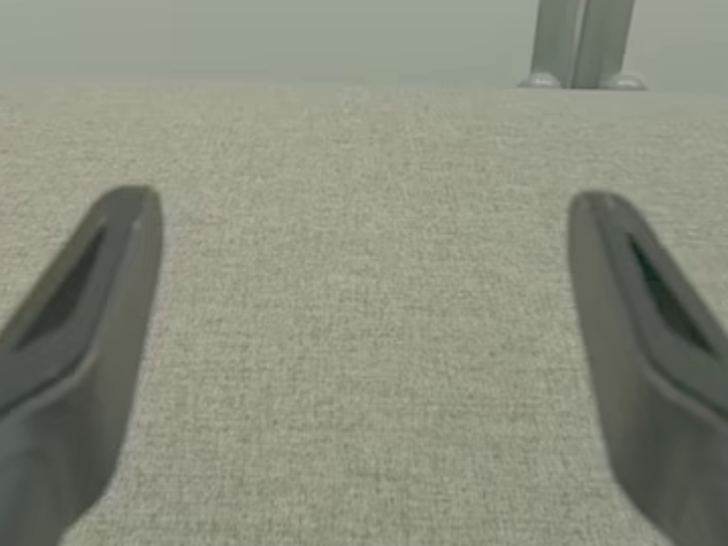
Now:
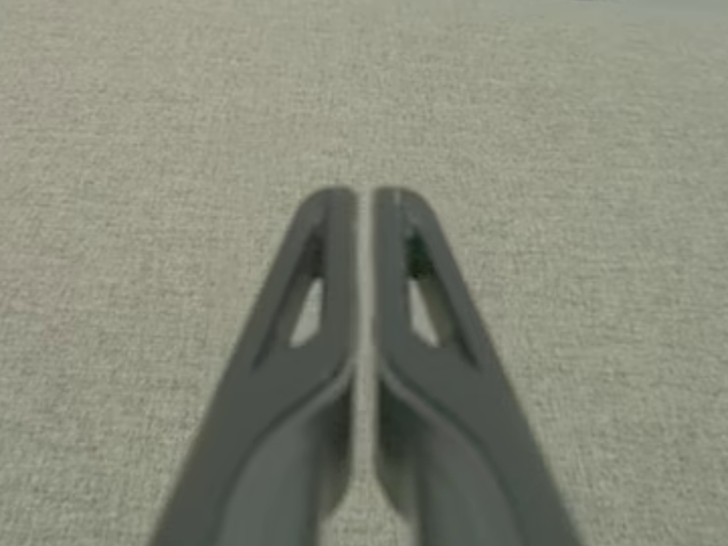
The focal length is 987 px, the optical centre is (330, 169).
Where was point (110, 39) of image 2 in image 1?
[136, 161]
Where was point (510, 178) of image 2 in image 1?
[537, 290]
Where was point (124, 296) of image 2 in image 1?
[160, 433]
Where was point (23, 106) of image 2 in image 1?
[54, 235]
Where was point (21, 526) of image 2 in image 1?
out of view
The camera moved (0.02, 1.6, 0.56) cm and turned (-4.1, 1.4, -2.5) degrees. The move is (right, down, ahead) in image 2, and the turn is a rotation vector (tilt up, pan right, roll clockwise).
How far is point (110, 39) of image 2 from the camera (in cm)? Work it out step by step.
Match in image 1: (136, 161)
Lens distortion: small
With the camera's turn undone = (136, 161) rotated by (4.1, -1.4, 2.5) degrees = (112, 81)
Parallax in y = 81 - 39 = 42 px
Pixels from centre = 81 - 169 = -88 px
Depth = (focal length · move down - pixels from centre · move ahead) / parallax = (987 · 1.6 - (-88) · 0.56) / 42 = (1579.2 - (-49.28)) / 42 = 1628.48 / 42 = 38.8 cm
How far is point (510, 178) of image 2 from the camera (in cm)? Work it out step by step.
Match in image 1: (537, 290)
Lens distortion: small
With the camera's turn undone = (537, 290) rotated by (4.1, -1.4, 2.5) degrees = (507, 227)
Parallax in y = 227 - 178 = 49 px
Pixels from centre = 227 - 169 = 58 px
Depth = (focal length · move down - pixels from centre · move ahead) / parallax = (987 · 1.6 - 58 · 0.56) / 49 = (1579.2 - 32.48) / 49 = 1546.72 / 49 = 31.6 cm
